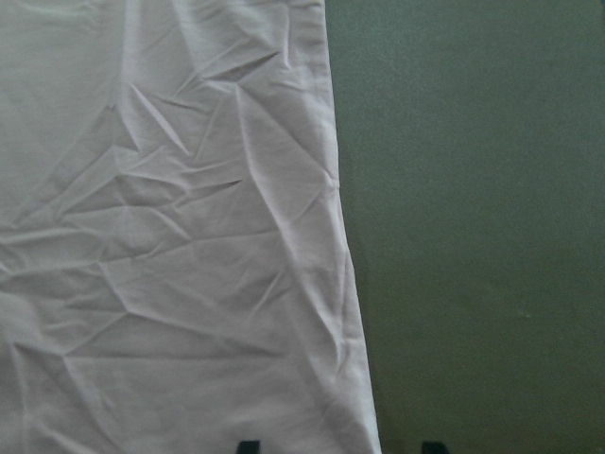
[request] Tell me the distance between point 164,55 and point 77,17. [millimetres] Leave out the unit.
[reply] 59
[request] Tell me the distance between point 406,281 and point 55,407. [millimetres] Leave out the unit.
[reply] 155
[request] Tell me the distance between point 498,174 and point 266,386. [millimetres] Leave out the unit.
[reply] 140
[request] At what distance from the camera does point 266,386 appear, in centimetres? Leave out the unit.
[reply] 17.7
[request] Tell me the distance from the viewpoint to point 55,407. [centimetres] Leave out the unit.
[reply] 17.9
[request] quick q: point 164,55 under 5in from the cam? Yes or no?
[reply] No.
